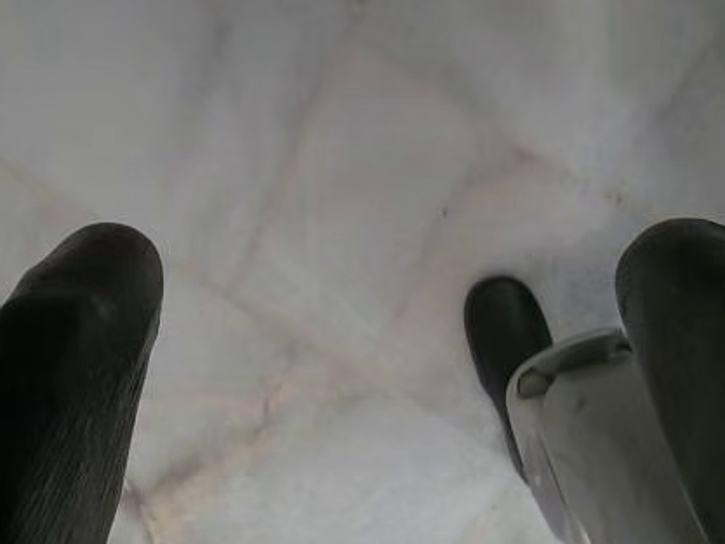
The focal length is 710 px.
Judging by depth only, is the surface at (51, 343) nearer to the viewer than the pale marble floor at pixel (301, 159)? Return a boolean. true
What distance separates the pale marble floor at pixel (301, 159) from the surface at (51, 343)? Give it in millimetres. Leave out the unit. 557
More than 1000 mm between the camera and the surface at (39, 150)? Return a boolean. false
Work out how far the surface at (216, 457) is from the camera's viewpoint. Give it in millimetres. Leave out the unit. 652
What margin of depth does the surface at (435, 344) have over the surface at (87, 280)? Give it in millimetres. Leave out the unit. 546
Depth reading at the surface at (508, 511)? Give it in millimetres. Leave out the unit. 639
